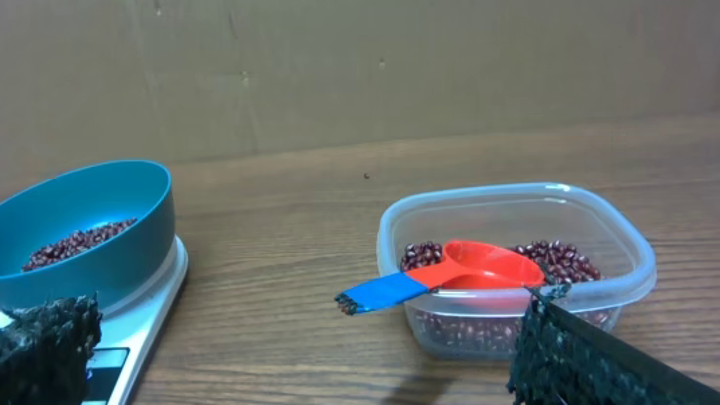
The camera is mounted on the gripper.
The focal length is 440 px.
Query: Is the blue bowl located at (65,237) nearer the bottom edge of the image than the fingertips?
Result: no
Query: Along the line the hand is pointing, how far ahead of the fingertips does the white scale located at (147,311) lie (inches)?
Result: 7.6
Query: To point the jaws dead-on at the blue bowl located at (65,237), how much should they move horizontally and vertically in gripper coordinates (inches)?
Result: 9.3 to the left, 6.6 down
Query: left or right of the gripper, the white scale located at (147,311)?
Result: left
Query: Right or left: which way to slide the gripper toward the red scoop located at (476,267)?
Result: right
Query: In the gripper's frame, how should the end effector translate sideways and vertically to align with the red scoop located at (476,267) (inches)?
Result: 4.2 to the right, 4.2 down
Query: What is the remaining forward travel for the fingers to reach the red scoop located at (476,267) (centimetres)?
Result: 15.6
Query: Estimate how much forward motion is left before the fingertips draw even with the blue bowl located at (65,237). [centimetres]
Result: 27.2
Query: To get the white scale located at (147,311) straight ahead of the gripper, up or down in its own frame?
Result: down
